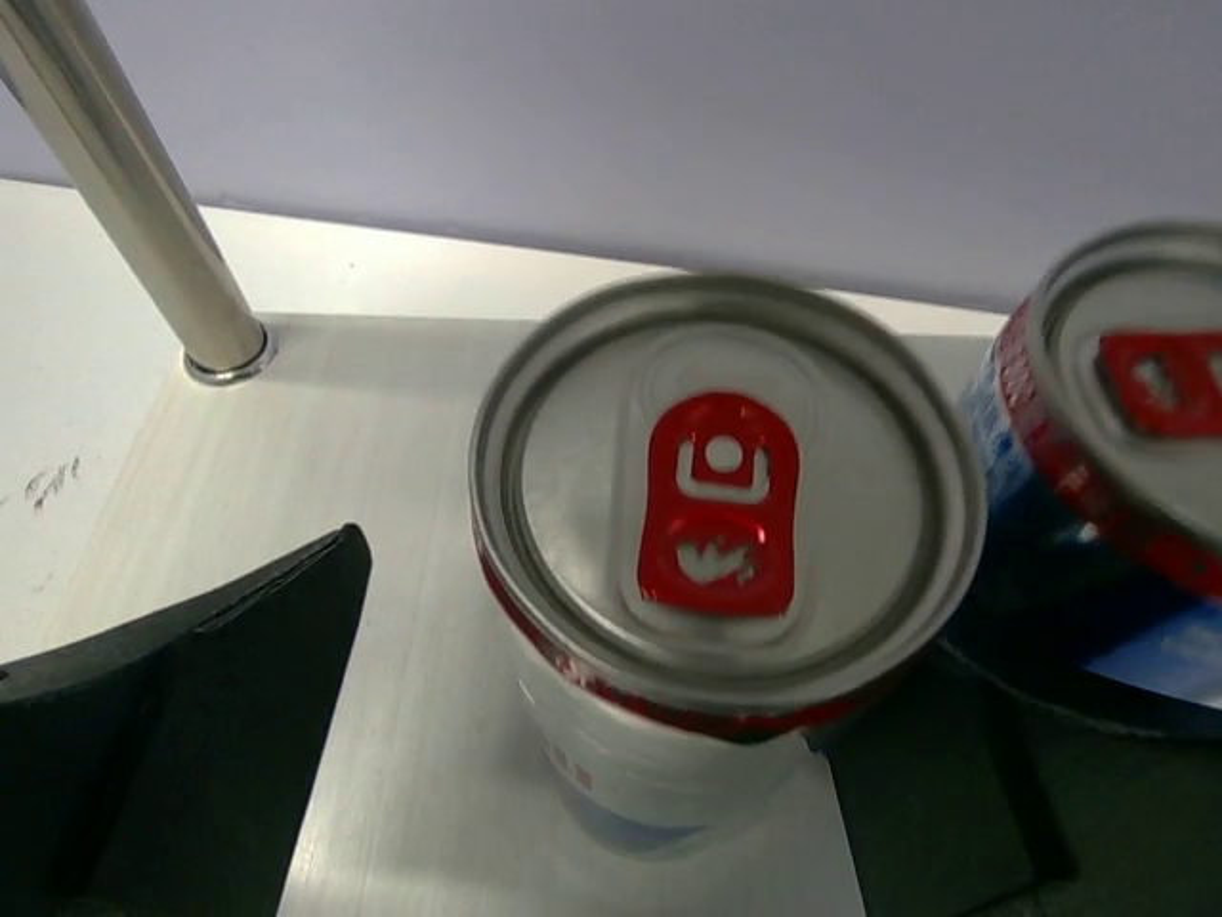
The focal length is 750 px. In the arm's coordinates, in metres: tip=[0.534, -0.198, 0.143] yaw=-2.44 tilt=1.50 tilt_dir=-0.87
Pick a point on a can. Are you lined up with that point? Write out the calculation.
Can: pixel (1093, 405)
Where the gripper would land if lowered vertically: (576, 659)
Offset right in the picture ~ 0.056 m
Offset up in the picture ~ -0.019 m, after correcting for the viewing angle (in raw pixels, the point is above the landing spot)
Picture right, in the arm's axes = (cos(yaw), sin(yaw)) = (cos(-2.44), sin(-2.44)) = (-0.764, -0.645)
Picture up, in the arm's axes = (-sin(yaw), cos(yaw)) = (0.645, -0.764)
Move = offset right * picture right + offset up * picture up = 0.056 * (-0.764, -0.645) + (-0.019) * (0.645, -0.764) = (-0.055, -0.022) m
New position = tip + move = (0.534, -0.198) + (-0.055, -0.022) = (0.479, -0.220) m
Length of the move = sqrt((-0.055)**2 + (-0.022)**2) = 0.059 m
Lined up (within 0.02 m)? 0.059 >= 0.02, so no
